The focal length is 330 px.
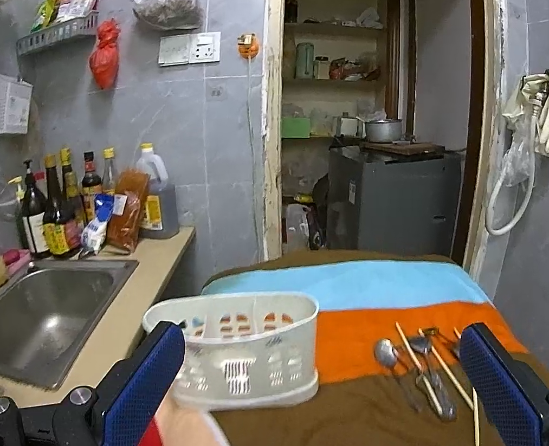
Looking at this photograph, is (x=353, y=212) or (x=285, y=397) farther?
(x=353, y=212)

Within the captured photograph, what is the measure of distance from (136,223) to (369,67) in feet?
6.24

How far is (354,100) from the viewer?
2.17m

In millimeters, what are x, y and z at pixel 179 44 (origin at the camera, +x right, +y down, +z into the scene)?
(-275, -483, 796)

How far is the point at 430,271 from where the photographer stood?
63.7 centimetres

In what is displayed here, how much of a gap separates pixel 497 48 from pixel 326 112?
144.6cm

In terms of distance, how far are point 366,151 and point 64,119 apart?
51.05 inches

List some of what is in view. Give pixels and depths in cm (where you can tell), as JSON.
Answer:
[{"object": "white slotted utensil caddy", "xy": [247, 352], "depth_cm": 31.8}, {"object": "striped cloth", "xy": [360, 436], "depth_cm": 30.2}, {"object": "steel sink", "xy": [40, 317]}]

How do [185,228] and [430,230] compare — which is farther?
[430,230]

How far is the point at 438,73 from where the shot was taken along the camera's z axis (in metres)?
1.51

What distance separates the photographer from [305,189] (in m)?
2.19

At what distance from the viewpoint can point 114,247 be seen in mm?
822

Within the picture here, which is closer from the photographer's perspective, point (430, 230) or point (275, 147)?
point (275, 147)

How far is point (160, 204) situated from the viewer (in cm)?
84.3

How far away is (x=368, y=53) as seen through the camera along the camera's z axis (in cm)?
205.4

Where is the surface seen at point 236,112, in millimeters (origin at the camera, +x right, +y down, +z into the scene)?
(-109, -299, 874)

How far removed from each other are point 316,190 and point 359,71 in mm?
891

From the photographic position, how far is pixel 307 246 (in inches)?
77.29
